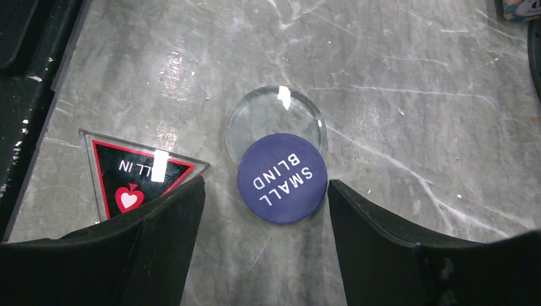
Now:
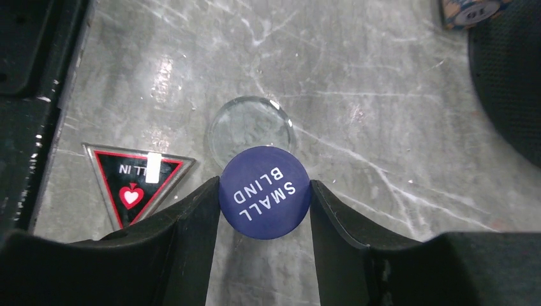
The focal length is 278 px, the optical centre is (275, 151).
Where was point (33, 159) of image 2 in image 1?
[17, 147]
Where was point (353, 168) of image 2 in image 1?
[392, 177]
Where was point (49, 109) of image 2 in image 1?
[40, 90]
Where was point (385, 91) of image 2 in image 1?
[430, 89]
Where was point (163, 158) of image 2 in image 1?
[170, 158]
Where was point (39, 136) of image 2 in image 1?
[26, 121]
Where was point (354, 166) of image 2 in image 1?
[393, 175]
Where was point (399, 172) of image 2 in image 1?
[446, 184]
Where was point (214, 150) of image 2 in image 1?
[230, 147]
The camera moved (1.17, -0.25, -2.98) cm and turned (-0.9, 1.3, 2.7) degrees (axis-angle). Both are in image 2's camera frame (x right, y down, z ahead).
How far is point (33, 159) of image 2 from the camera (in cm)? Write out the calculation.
Match in image 1: (17, 147)
Lens distortion: small
Corrected for the turn = (17, 147) rotated by (0.9, -1.3, -2.7) degrees = (5, 155)
Parallax in x = 5 - 33 = -28 px
Pixels from centre = 5 - 275 = -270 px
Depth = (focal length · move right - pixels from centre · move ahead) / parallax = (278 · 1.17 - (-270) · (-2.98)) / (-28) = (325.26 - 804.6) / (-28) = -479.34 / (-28) = 17.1 cm
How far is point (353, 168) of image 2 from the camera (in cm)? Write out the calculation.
Match in image 1: (392, 177)
Lens distortion: small
Corrected for the turn = (392, 177) rotated by (0.9, -1.3, -2.7) degrees = (385, 167)
Parallax in x = 385 - 353 = 32 px
Pixels from centre = 385 - 275 = 110 px
Depth = (focal length · move right - pixels from centre · move ahead) / parallax = (278 · 1.17 - 110 · (-2.98)) / 32 = (325.26 - (-327.8)) / 32 = 653.06 / 32 = 20.4 cm
